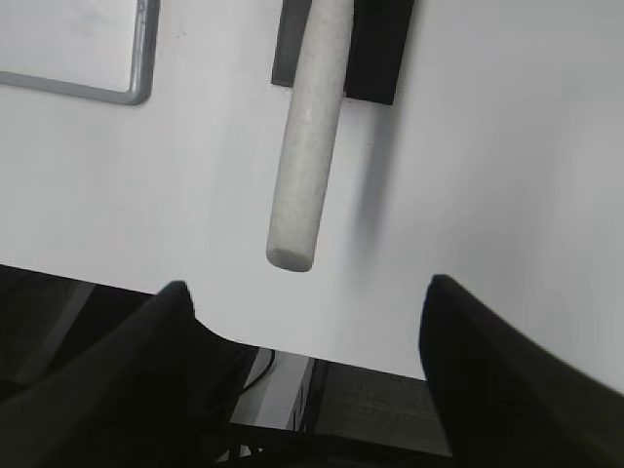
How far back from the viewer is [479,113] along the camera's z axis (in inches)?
11.93

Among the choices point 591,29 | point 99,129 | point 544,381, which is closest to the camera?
point 544,381

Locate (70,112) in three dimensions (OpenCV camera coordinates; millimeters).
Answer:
(-160, -68, 318)

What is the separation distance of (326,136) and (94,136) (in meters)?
0.216

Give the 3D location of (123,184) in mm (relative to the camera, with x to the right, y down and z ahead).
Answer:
(-130, -21, 328)

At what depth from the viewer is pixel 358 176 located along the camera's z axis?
317 mm

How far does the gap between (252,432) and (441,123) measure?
0.290 metres

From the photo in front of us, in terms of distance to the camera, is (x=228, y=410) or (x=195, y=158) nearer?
(x=195, y=158)

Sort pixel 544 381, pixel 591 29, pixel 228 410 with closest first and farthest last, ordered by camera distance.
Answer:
pixel 544 381, pixel 591 29, pixel 228 410

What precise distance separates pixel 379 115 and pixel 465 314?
22.7 centimetres

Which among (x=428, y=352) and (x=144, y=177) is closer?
(x=428, y=352)

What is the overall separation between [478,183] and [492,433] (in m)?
0.248

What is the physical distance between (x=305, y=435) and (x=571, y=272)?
0.233m

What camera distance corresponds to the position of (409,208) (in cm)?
32.0

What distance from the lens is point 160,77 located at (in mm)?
311

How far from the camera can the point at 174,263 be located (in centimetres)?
33.9

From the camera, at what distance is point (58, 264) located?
34.5cm

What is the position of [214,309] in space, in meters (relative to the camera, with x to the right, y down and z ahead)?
(-0.072, 0.068, 0.346)

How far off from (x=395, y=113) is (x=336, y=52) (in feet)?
0.485

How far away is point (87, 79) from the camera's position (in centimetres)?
30.9

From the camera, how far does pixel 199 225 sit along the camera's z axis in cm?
33.2

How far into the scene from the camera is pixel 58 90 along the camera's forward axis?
0.311 meters

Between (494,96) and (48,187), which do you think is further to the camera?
(48,187)
